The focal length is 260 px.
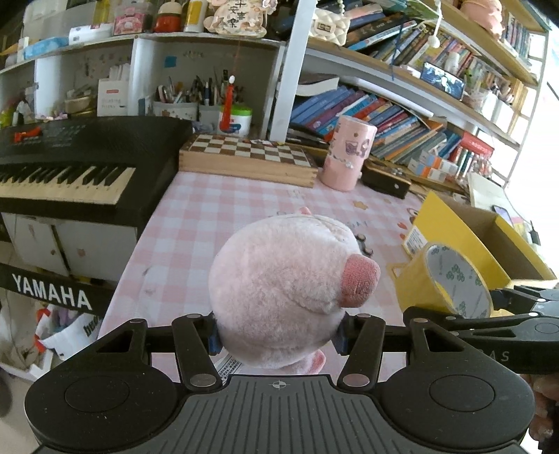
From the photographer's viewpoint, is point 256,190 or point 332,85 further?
point 332,85

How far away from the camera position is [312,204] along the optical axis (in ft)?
1.610

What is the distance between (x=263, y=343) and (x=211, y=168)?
0.461m

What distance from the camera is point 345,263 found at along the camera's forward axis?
9.5cm

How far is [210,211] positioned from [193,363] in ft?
1.175

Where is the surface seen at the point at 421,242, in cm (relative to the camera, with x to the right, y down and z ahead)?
(23.4, 0.4, 39.2)

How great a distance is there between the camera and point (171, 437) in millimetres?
39

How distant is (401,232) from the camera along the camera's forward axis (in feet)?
1.589

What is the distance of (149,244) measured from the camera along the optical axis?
0.314 m

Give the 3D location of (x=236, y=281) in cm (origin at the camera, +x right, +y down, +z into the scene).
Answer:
(-1.7, 1.6, 9.8)

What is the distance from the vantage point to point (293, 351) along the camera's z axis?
0.101 m

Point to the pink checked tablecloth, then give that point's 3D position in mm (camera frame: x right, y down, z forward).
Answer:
(210, 216), at (-110, -37, 393)

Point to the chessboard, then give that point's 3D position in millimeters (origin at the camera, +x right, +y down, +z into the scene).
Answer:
(244, 153), at (-74, -176, 508)

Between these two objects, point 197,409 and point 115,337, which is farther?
point 115,337

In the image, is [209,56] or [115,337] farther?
[209,56]

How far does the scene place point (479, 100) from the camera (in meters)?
0.557

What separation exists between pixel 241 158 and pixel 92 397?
496 millimetres

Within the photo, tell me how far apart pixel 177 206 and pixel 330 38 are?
52.4cm

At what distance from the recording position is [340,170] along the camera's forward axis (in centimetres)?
54.8
